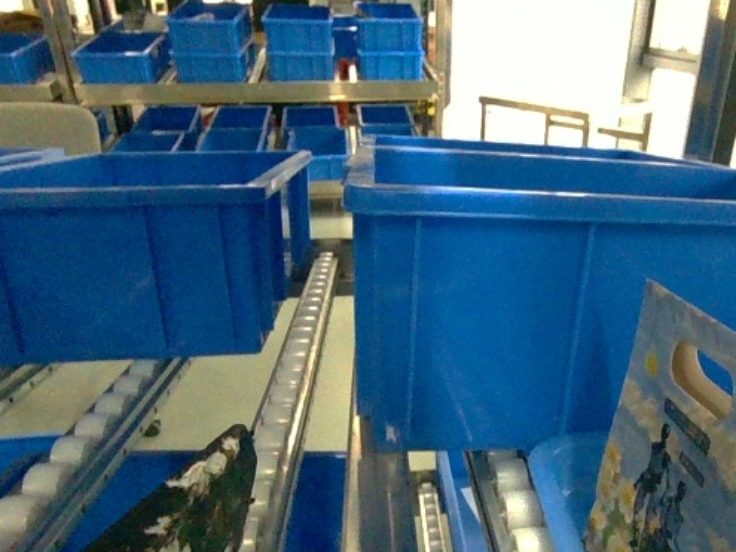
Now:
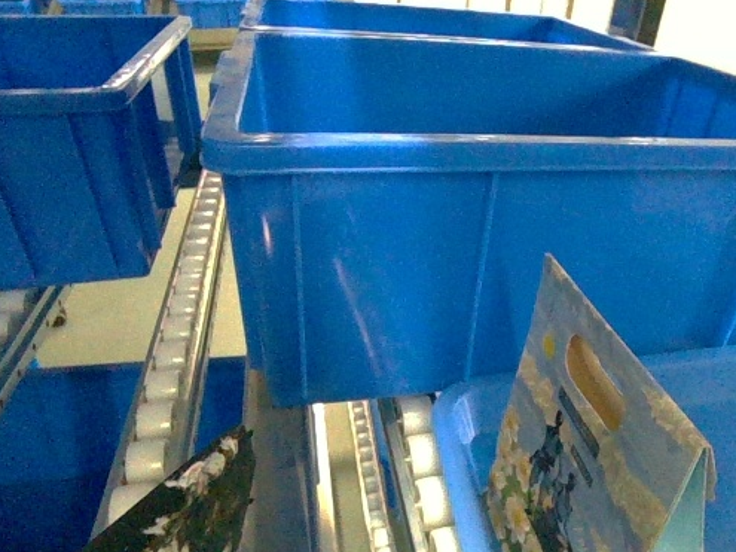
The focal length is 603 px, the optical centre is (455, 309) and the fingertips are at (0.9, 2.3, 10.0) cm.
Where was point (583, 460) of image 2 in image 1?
[693, 462]
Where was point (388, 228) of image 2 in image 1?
[495, 272]
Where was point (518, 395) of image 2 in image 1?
[620, 423]
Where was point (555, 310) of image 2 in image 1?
[658, 326]
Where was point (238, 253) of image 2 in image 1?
[362, 290]
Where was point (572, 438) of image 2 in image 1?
[680, 446]
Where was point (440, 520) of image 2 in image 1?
out of view
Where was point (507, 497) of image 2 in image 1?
[609, 536]
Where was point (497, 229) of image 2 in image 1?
[593, 280]
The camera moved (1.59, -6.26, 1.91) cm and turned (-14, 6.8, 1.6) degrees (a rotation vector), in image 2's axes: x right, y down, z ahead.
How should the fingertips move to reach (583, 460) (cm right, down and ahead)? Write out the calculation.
Match in image 1: (693, 462)
Lens distortion: small
With the camera's turn undone = (693, 462) rotated by (14, -6.8, -1.6) degrees = (610, 303)
Disparity in y = 303 - 460 = -157 px
Pixels from centre = 303 - 309 = -6 px
Depth = (focal length × move down - pixels from centre × move ahead) / disparity = (603 × (-6.26) - (-6) × 1.91) / (-157) = (-3774.78 - (-11.46)) / (-157) = -3763.32 / (-157) = 24.0 cm
Right of the camera = (x - centre x) × depth / focal length = (583 - 455) × 24.0 / 603 = 5.1 cm
Down from the camera = (y - centre y) × depth / focal length = (460 - 309) × 24.0 / 603 = 6.0 cm
From the fingertips = (right, down, depth) - fingertips = (5.1, 6.0, 24.0) - (0.9, 2.3, 10.0) = (4.2, 3.7, 14.0) cm
Would closing now pinch that exact spot? no
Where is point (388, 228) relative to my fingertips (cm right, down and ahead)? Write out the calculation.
Match in image 1: (495, 272)
Lens distortion: small
With the camera's turn undone = (495, 272) rotated by (14, -6.8, -1.6) degrees = (420, 119)
Disparity in y = 119 - 228 = -109 px
Pixels from centre = 119 - 309 = -190 px
Depth = (focal length × move down - pixels from centre × move ahead) / disparity = (603 × (-6.26) - (-190) × 1.91) / (-109) = (-3774.78 - (-362.9)) / (-109) = -3411.88 / (-109) = 31.3 cm
Right of the camera = (x - centre x) × depth / focal length = (388 - 455) × 31.3 / 603 = -3.5 cm
Down from the camera = (y - centre y) × depth / focal length = (228 - 309) × 31.3 / 603 = -4.2 cm
From the fingertips = (right, down, depth) - fingertips = (-3.5, -4.2, 31.3) - (0.9, 2.3, 10.0) = (-4.4, -6.5, 21.3) cm
Would closing now pinch that exact spot? no
